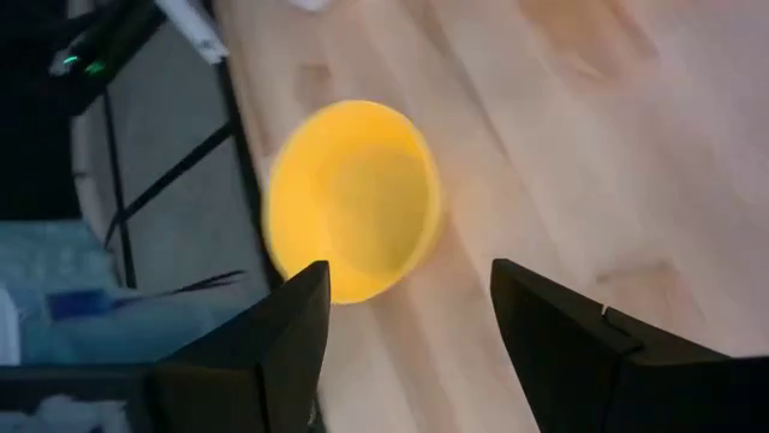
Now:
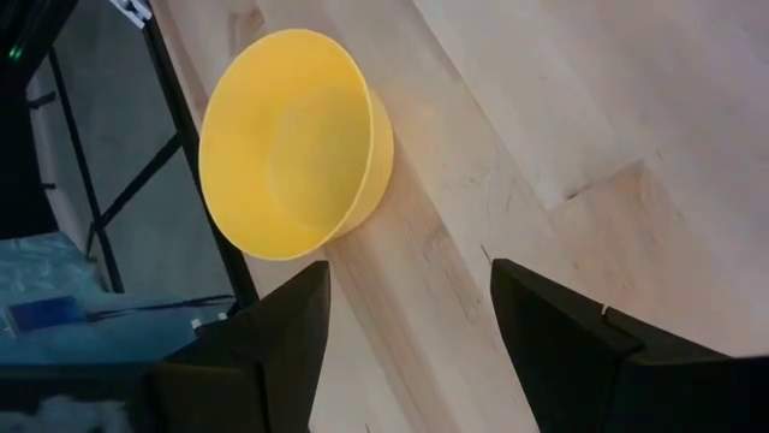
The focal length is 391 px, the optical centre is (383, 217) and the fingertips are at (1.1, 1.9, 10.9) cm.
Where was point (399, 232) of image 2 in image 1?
[440, 290]
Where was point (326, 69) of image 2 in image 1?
[389, 136]
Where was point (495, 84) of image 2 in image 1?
[542, 172]
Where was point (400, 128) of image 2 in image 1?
[452, 196]
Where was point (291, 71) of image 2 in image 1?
[356, 133]
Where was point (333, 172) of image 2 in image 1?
[386, 226]
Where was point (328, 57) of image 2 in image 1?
[393, 127]
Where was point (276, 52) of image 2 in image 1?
[346, 118]
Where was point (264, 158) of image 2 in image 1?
[324, 205]
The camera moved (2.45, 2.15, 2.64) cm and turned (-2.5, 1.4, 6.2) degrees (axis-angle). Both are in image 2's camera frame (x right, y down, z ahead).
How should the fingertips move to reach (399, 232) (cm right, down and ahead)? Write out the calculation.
In image 1: (440, 290)
Lens distortion: small
Without the rotation = (440, 290) rotated by (2.5, -1.4, -6.2) degrees = (436, 266)
Shift in x = 436 - 399 = 37 px
Pixels from centre = 436 - 383 = 53 px
Depth = (focal length * move right - pixels from centre * move ahead) / shift = (391 * 2.45 - 53 * 2.64) / 37 = (957.95 - 139.92) / 37 = 818.03 / 37 = 22.1 cm
Right of the camera = (x - centre x) * depth / focal length = (399 - 383) * 22.1 / 391 = 0.9 cm
Down from the camera = (y - centre y) * depth / focal length = (232 - 217) * 22.1 / 391 = 0.8 cm
Offset = (right, down, depth) - fingertips = (0.9, 0.8, 22.1) - (1.1, 1.9, 10.9) = (-0.2, -1.1, 11.2) cm
Would the fingertips close on that exact spot? no
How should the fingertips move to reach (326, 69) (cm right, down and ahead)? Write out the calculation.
In image 1: (389, 136)
Lens distortion: small
Without the rotation = (389, 136) rotated by (2.5, -1.4, -6.2) degrees = (370, 118)
Shift in y = 118 - 69 = 49 px
Pixels from centre = 118 - 217 = -99 px
Depth = (focal length * move down - pixels from centre * move ahead) / shift = (391 * 2.15 - (-99) * 2.64) / 49 = (840.65 - (-261.36)) / 49 = 1102.01 / 49 = 22.5 cm
Right of the camera = (x - centre x) * depth / focal length = (326 - 383) * 22.5 / 391 = -3.3 cm
Down from the camera = (y - centre y) * depth / focal length = (69 - 217) * 22.5 / 391 = -8.5 cm
Offset = (right, down, depth) - fingertips = (-3.3, -8.5, 22.5) - (1.1, 1.9, 10.9) = (-4.4, -10.4, 11.6) cm
Would the fingertips close on that exact spot? no
